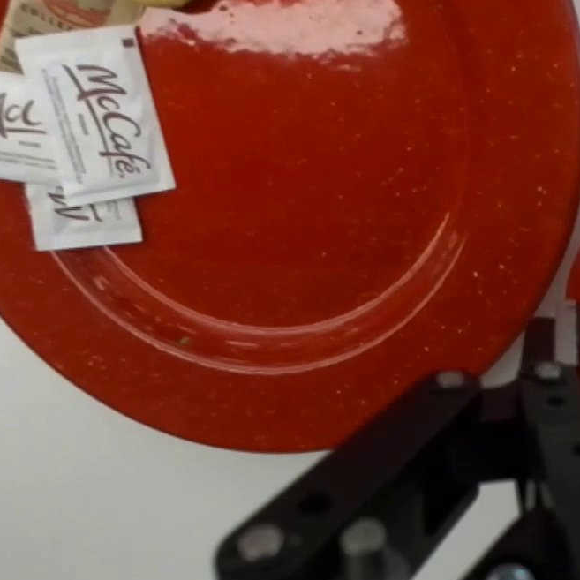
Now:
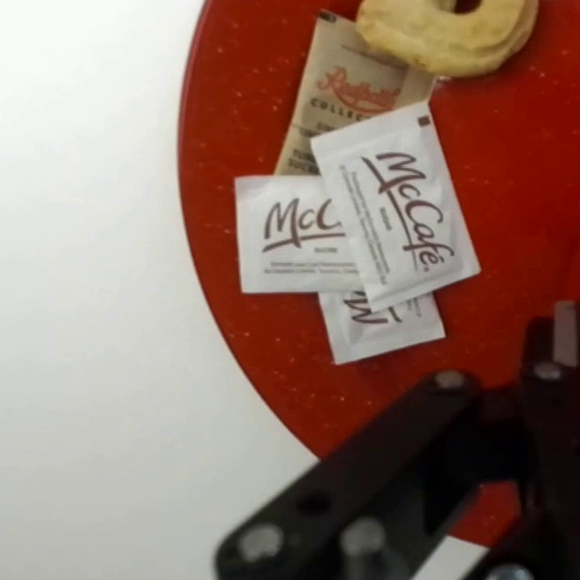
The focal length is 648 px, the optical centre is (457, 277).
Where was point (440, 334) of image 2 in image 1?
[137, 238]
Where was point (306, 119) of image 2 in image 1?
[17, 22]
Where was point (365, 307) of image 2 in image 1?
[64, 202]
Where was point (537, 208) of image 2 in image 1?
[224, 137]
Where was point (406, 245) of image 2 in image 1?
[102, 152]
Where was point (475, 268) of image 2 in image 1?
[170, 183]
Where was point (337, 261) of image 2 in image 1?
[40, 156]
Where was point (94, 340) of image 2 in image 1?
out of view
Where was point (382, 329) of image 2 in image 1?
[84, 225]
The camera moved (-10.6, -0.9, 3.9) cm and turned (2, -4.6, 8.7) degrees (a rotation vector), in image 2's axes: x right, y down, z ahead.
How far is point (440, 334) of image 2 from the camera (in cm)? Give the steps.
Same point in image 1: (137, 238)
Lens distortion: small
With the camera's turn undone = (137, 238) rotated by (-2, 4.6, -8.7) degrees = (199, 305)
Shift in x = 199 - 440 = -241 px
Pixels from centre = 199 - 457 = -258 px
Depth = (focal length * move right - pixels from centre * move ahead) / shift = (648 * (-10.6) - (-258) * 3.9) / (-241) = (-6868.8 - (-1006.2)) / (-241) = -5862.6 / (-241) = 24.3 cm
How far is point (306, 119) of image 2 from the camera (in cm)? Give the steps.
Same point in image 1: (17, 22)
Lens distortion: small
With the camera's turn undone = (17, 22) rotated by (-2, 4.6, -8.7) degrees = (64, 121)
Shift in x = 64 - 306 = -242 px
Pixels from centre = 64 - 457 = -393 px
Depth = (focal length * move right - pixels from centre * move ahead) / shift = (648 * (-10.6) - (-393) * 3.9) / (-242) = (-6868.8 - (-1532.7)) / (-242) = -5336.1 / (-242) = 22.1 cm
